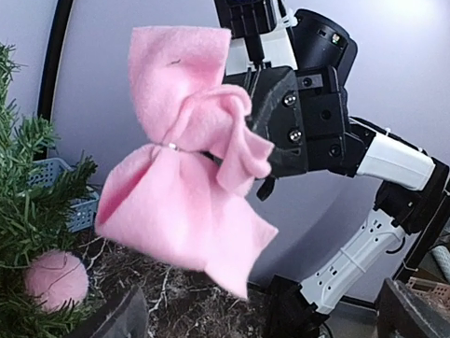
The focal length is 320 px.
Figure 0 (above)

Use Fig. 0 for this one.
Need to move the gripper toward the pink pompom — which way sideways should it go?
left
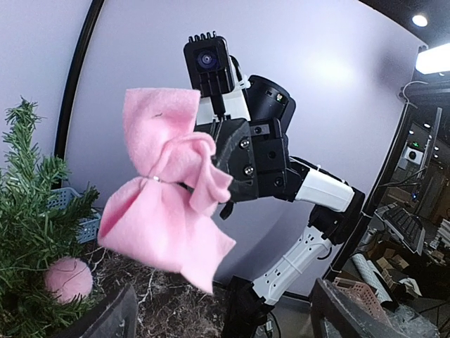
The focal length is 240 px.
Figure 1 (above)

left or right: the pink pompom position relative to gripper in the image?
left
